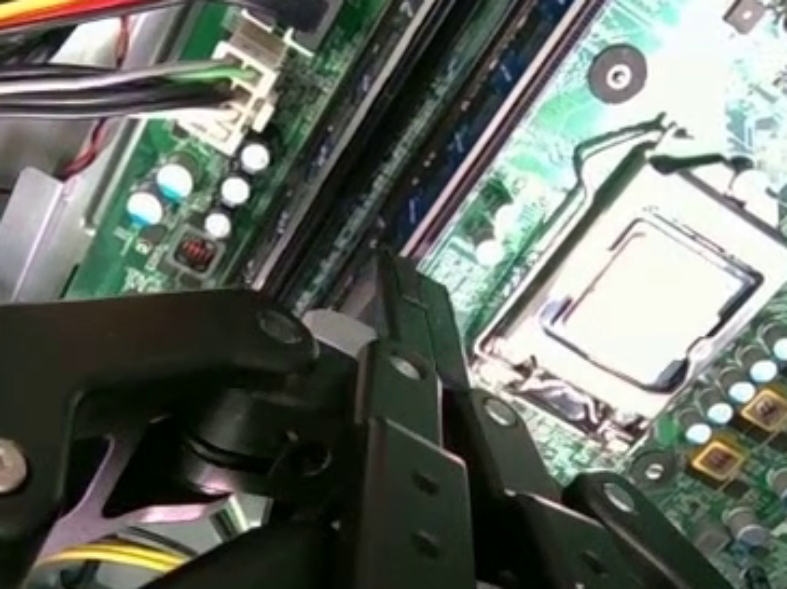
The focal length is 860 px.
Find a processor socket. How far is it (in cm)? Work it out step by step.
Pixel: (660, 272)
Endpoints: (537, 402), (727, 196)
Size in the image = sqrt((727 - 537)^2 + (402 - 196)^2) = 280 px
Real size: about 6.5 cm
Depth = focal length * real size / size in the image = 860 * 6.5 / 280 = 20.0 cm
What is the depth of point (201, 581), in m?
0.077
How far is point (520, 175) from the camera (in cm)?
18.9
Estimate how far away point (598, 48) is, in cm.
17.3
